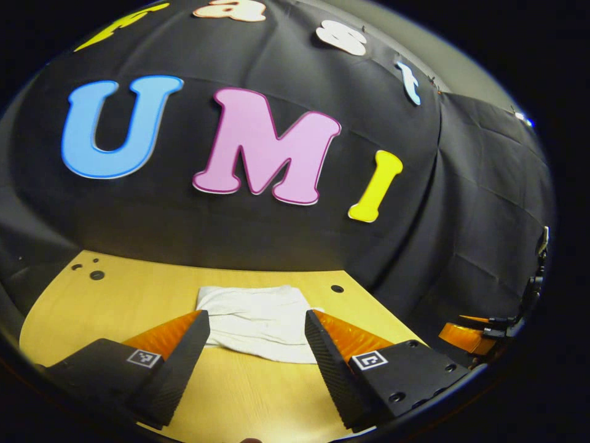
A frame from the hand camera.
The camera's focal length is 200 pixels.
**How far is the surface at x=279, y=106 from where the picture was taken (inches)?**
16.3 in

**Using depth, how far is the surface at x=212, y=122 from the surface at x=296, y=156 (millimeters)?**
235 mm

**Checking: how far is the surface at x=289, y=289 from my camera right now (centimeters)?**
62.3 cm

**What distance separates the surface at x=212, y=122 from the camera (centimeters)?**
37.3 cm

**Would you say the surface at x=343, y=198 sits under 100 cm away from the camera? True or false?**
True

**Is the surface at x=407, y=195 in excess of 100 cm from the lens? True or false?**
False

